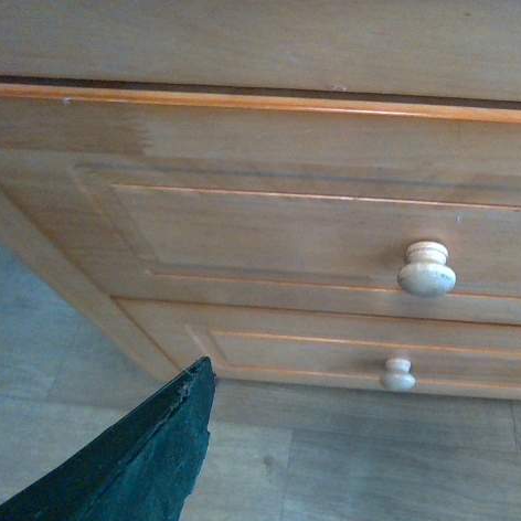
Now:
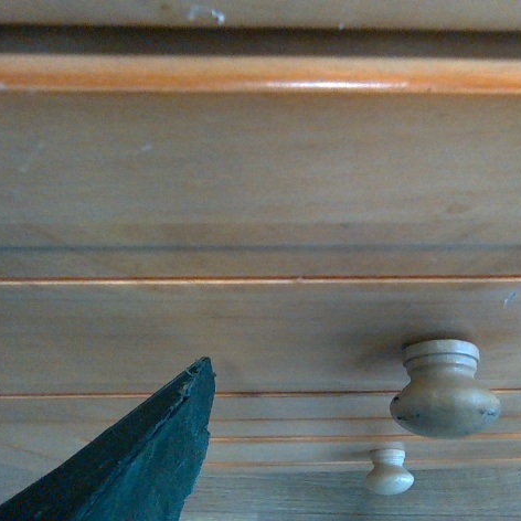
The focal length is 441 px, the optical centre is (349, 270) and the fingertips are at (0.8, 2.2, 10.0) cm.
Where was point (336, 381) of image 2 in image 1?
[367, 275]
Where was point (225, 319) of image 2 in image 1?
[315, 220]
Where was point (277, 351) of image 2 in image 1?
[339, 246]
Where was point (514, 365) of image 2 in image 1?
[472, 269]
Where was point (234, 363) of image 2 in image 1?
[313, 254]
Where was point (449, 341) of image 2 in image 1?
[430, 242]
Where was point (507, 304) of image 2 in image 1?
[459, 220]
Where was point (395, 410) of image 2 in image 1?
[398, 278]
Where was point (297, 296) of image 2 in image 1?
[355, 207]
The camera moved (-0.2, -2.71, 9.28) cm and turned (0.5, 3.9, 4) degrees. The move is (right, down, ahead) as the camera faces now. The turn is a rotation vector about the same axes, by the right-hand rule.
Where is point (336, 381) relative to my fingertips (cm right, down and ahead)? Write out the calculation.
In image 1: (367, 275)
Lens distortion: small
Corrected for the turn = (367, 275) rotated by (-0.5, -3.9, -4) degrees = (337, 279)
Parallax in y = 279 - 381 = -102 px
Pixels from centre = 279 - 270 = 9 px
Depth = (focal length * move down - pixels from centre * move ahead) / parallax = (441 * (-2.71) - 9 * 9.28) / (-102) = (-1195.11 - 83.52) / (-102) = -1278.63 / (-102) = 12.5 cm
Right of the camera = (x - centre x) * depth / focal length = (336 - 349) * 12.5 / 441 = -0.4 cm
Down from the camera = (y - centre y) * depth / focal length = (381 - 270) * 12.5 / 441 = 3.1 cm
Offset = (right, down, depth) - fingertips = (-0.4, 3.1, 12.5) - (0.8, 2.2, 10.0) = (-1.2, 0.9, 2.5) cm
Between the fingers? no
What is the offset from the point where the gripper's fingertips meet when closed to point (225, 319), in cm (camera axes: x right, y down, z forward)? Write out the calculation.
In image 1: (315, 220)
Lens distortion: small
Corrected for the turn = (315, 220) rotated by (-0.5, -3.9, -4) degrees = (281, 227)
Parallax in y = 227 - 319 = -92 px
Pixels from centre = 227 - 270 = -43 px
Depth = (focal length * move down - pixels from centre * move ahead) / parallax = (441 * (-2.71) - (-43) * 9.28) / (-92) = (-1195.11 - (-399.04)) / (-92) = -796.07 / (-92) = 8.7 cm
Right of the camera = (x - centre x) * depth / focal length = (225 - 349) * 8.7 / 441 = -2.4 cm
Down from the camera = (y - centre y) * depth / focal length = (319 - 270) * 8.7 / 441 = 1.0 cm
Offset = (right, down, depth) - fingertips = (-2.4, 1.0, 8.7) - (0.8, 2.2, 10.0) = (-3.2, -1.2, -1.3) cm
Between the fingers? maybe
